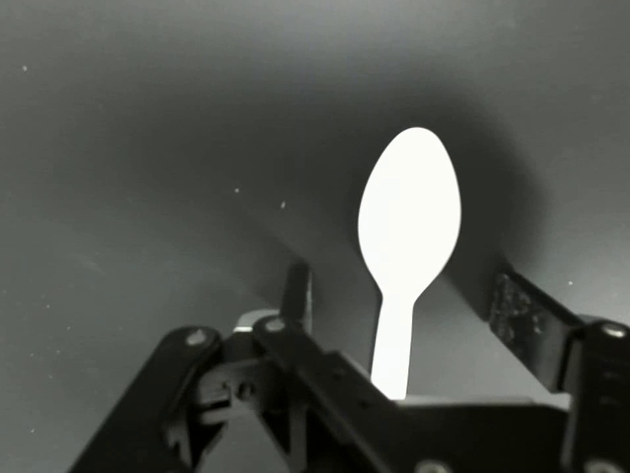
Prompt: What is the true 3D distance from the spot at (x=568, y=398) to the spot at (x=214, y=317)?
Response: 12.9 cm.

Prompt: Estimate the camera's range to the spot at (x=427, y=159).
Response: 14.8 cm.

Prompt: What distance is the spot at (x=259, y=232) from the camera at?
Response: 15.9 cm.

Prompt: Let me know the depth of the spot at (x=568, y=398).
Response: 17.0 cm.

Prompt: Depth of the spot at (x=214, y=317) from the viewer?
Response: 17.0 cm.

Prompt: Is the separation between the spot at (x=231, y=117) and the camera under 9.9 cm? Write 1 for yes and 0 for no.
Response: 0

